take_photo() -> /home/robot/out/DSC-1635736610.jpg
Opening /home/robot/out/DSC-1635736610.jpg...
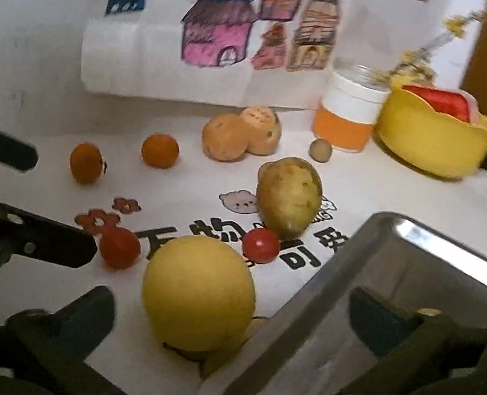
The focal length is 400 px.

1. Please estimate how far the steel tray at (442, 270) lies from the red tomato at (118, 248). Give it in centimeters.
27.2 cm
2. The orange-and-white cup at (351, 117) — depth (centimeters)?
48.3 cm
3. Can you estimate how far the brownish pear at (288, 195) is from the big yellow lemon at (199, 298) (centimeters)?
13.7 cm
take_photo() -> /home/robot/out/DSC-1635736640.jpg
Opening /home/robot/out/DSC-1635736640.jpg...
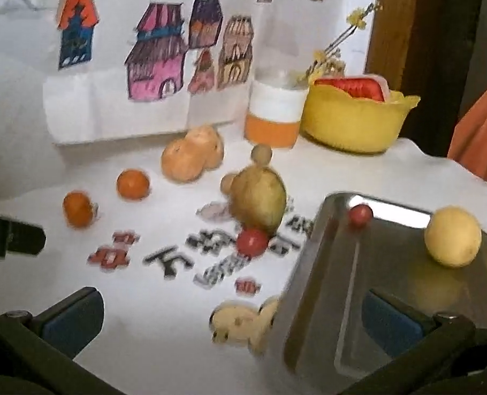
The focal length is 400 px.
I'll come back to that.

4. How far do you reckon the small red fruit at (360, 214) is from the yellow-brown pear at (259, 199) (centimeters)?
11.8 cm
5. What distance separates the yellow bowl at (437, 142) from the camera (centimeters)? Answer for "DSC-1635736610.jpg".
47.3 cm
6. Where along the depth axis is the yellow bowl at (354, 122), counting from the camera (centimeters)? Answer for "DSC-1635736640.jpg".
56.9 cm
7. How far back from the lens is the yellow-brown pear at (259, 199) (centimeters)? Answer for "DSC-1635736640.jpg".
34.6 cm
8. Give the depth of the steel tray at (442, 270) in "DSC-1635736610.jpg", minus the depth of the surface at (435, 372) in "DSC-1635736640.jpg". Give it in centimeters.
25.9 cm
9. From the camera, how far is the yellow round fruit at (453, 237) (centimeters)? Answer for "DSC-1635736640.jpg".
32.9 cm
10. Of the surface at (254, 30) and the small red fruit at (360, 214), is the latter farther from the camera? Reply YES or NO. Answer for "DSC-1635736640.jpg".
NO
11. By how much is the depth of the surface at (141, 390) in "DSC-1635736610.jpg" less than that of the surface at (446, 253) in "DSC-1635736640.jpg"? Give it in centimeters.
16.5 cm
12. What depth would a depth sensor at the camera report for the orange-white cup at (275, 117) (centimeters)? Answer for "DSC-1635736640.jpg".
55.5 cm
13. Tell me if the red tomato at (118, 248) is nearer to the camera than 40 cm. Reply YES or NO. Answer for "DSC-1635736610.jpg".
YES
